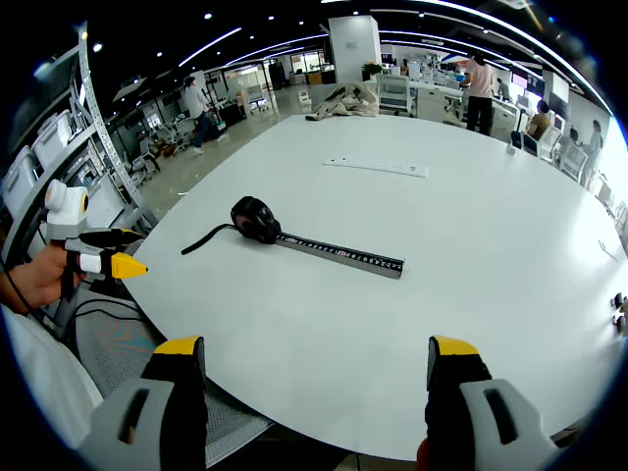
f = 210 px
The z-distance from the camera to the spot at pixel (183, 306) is 32 cm.
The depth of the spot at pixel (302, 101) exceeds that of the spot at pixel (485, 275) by 407 cm.
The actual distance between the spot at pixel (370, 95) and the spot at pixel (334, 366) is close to 122 cm.
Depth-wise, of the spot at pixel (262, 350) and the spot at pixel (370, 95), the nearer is the spot at pixel (262, 350).
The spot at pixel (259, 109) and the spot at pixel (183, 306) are 568 cm apart.
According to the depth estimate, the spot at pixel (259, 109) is 451 cm from the camera.
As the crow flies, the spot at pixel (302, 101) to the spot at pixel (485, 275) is 547 cm.
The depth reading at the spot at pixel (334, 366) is 23 cm.
